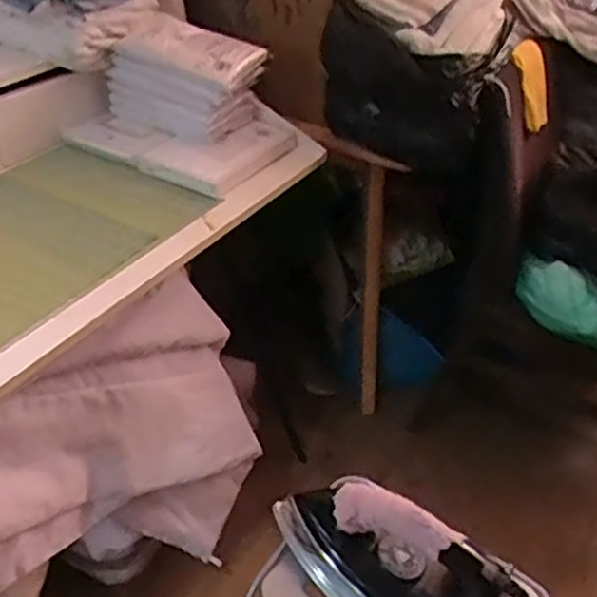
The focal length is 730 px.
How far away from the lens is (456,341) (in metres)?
1.690

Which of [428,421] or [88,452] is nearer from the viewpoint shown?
[88,452]

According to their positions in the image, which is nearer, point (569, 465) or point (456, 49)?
point (456, 49)

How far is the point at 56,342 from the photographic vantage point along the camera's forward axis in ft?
2.704

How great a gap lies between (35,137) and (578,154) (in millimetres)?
985

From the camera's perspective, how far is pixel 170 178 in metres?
1.129

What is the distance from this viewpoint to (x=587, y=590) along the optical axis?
1.485 m

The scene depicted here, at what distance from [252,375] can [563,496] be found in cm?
78.1

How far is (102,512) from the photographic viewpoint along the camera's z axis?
113.5 cm

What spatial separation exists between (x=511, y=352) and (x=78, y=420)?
38.46 inches

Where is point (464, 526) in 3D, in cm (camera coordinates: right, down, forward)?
(40.2, 55.1, 178.4)

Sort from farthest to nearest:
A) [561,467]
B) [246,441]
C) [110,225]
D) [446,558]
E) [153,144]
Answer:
[561,467], [246,441], [153,144], [110,225], [446,558]

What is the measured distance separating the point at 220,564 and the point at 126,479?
0.346 metres

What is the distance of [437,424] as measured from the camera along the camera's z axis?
5.701 feet

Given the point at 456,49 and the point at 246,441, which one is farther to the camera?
the point at 246,441

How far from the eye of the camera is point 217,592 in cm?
137.7

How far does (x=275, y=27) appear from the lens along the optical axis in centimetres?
132.5

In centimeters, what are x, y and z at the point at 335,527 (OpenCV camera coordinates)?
(3.3, 20.8, 66.7)

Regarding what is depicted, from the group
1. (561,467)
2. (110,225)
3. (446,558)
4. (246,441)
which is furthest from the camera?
(561,467)

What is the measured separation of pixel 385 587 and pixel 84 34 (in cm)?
91.6

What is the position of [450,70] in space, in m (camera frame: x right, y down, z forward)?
(0.241, -0.361, 1.156)

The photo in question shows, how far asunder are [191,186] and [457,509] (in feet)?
3.642

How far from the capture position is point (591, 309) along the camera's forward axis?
1.352m
